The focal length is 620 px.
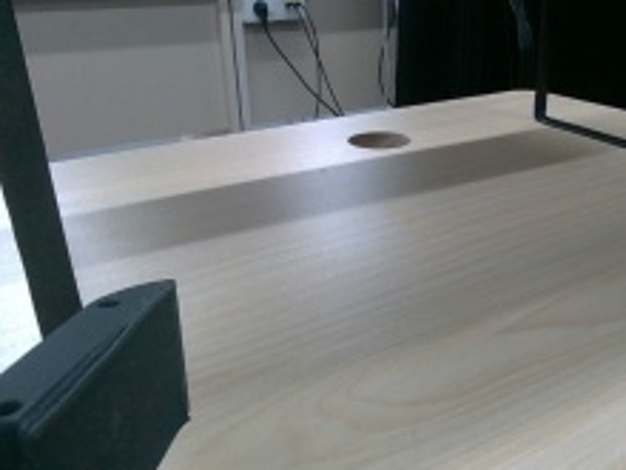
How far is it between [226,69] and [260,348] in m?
1.27

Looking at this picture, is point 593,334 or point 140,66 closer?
point 593,334

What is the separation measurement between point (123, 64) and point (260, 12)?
0.32 metres

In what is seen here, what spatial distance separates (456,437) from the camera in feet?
0.71

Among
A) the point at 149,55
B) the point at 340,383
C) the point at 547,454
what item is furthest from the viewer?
the point at 149,55

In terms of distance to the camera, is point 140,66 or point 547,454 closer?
point 547,454

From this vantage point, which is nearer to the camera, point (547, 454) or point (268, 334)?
point (547, 454)

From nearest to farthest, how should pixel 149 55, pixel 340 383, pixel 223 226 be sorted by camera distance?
pixel 340 383 < pixel 223 226 < pixel 149 55

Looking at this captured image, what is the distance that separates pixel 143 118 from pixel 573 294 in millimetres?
1256

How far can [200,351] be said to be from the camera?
0.27 m

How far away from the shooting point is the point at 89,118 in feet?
4.51

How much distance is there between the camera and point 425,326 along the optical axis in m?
0.28

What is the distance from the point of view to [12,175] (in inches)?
8.29

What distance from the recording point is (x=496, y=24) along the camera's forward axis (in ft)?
4.92

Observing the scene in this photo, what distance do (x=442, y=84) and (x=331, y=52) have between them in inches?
11.69

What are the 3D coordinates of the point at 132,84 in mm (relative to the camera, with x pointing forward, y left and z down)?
(1386, 375, -318)

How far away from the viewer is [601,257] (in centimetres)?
34.0

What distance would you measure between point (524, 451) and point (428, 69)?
1548mm

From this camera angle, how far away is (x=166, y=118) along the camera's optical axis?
56.85 inches

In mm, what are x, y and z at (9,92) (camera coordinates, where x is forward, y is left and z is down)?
(200, 89, -42)

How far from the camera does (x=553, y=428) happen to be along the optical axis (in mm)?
215

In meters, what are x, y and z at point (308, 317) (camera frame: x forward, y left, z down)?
(0.295, 0.001, 0.039)
